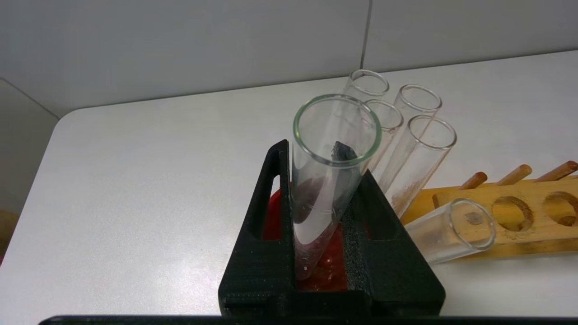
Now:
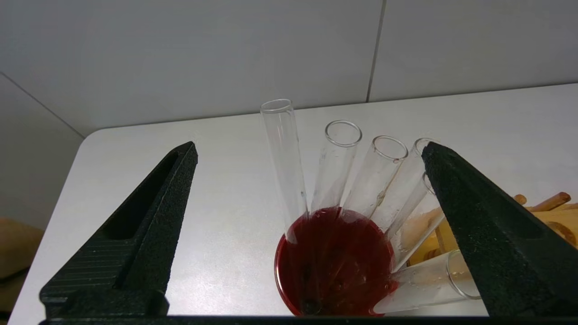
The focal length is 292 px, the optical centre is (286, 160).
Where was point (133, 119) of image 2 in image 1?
[111, 98]
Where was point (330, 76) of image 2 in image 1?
[320, 46]
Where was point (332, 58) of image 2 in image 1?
[322, 25]
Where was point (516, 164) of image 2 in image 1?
[517, 136]
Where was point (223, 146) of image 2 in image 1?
[208, 124]
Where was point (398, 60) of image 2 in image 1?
[393, 26]
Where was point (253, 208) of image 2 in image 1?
[241, 188]
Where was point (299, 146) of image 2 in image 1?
[288, 123]
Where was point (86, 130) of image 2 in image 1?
[62, 110]
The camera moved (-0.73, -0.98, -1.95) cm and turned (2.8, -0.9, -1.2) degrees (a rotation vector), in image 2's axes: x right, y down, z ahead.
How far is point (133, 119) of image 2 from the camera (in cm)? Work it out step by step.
Match in image 1: (111, 98)
Lens distortion: small
Without the rotation = (111, 98) rotated by (-2.8, 0.9, 1.2) degrees = (120, 110)
Parallax in x = 120 - 133 = -13 px
Pixels from centre = 120 - 286 = -166 px
Depth = (focal length × move right - pixels from centre × move ahead) / parallax = (292 × (-0.73) - (-166) × (-1.95)) / (-13) = (-213.16 - 323.7) / (-13) = -536.86 / (-13) = 41.3 cm
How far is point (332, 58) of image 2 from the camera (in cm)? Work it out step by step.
Match in image 1: (322, 25)
Lens distortion: small
Without the rotation = (322, 25) rotated by (-2.8, 0.9, 1.2) degrees = (328, 42)
Parallax in y = 42 - 58 = -16 px
Pixels from centre = 42 - 160 = -118 px
Depth = (focal length × move down - pixels from centre × move ahead) / parallax = (292 × (-0.98) - (-118) × (-1.95)) / (-16) = (-286.16 - 230.1) / (-16) = -516.26 / (-16) = 32.3 cm
